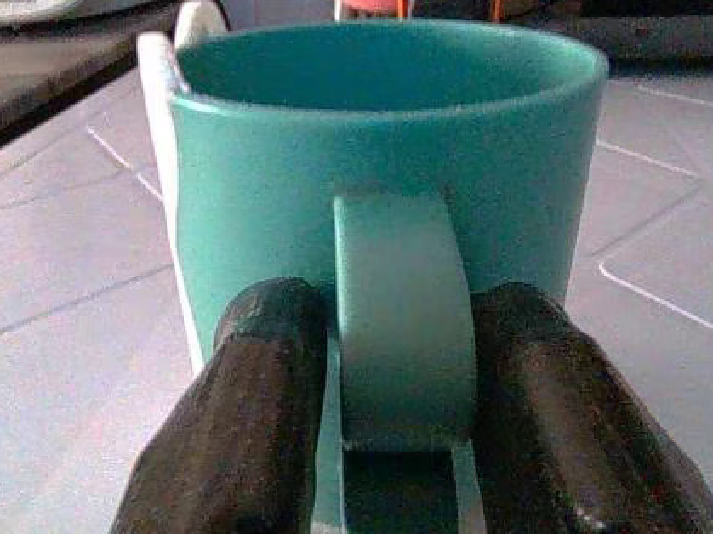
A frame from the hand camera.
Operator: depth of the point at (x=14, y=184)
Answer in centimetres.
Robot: 33
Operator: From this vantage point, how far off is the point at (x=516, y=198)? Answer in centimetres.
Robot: 11
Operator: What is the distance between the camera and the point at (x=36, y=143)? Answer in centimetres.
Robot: 38
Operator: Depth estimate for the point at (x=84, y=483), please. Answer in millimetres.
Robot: 155
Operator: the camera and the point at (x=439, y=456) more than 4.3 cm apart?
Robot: Yes.
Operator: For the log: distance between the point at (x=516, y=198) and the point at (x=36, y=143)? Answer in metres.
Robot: 0.35
